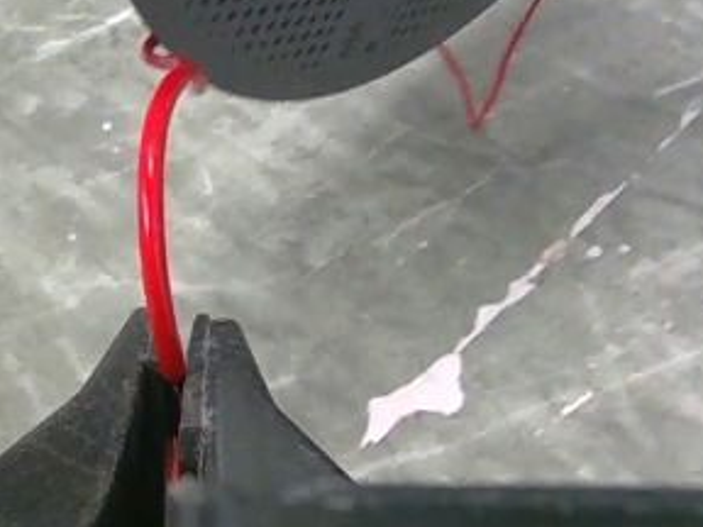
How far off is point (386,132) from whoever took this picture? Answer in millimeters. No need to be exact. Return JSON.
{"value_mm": 363}
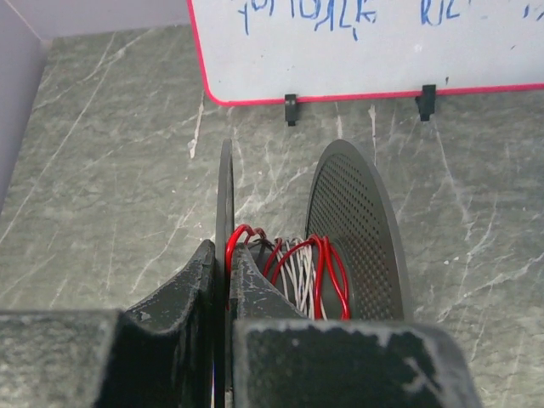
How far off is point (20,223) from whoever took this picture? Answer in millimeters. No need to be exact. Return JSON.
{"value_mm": 480}
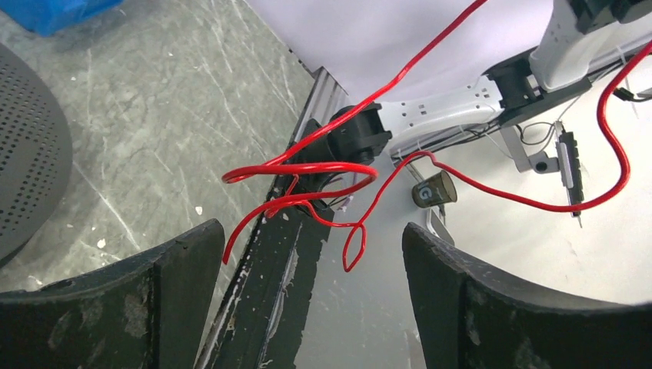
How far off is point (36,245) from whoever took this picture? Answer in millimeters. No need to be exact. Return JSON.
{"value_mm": 263}
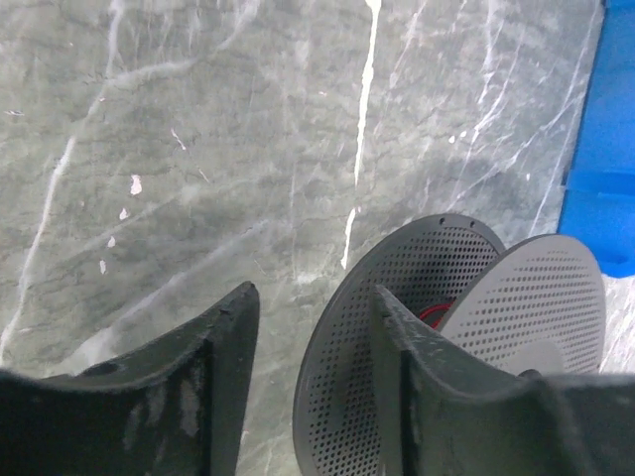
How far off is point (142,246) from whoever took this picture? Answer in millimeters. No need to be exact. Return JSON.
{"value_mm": 158}
